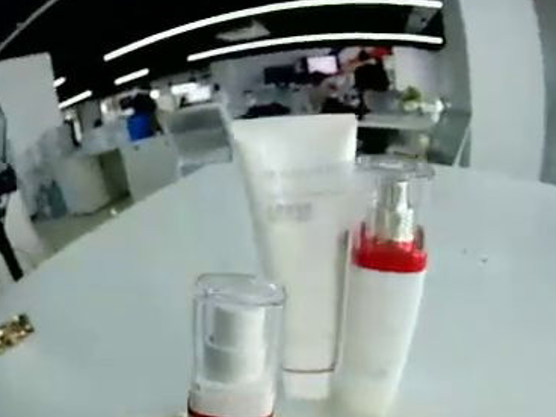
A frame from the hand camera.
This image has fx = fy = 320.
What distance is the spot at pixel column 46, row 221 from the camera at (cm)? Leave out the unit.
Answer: 315.3
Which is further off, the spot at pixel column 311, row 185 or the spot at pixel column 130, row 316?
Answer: spot at pixel column 130, row 316
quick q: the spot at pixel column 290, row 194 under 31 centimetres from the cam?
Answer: Yep
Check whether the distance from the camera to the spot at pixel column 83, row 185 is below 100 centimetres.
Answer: Nope
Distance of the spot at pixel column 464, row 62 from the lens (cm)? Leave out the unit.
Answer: 205.9
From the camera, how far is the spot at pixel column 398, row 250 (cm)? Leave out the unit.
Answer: 14.1
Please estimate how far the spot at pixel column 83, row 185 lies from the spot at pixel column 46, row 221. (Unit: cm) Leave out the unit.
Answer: 86.3
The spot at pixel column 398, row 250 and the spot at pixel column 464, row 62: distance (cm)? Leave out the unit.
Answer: 270.9
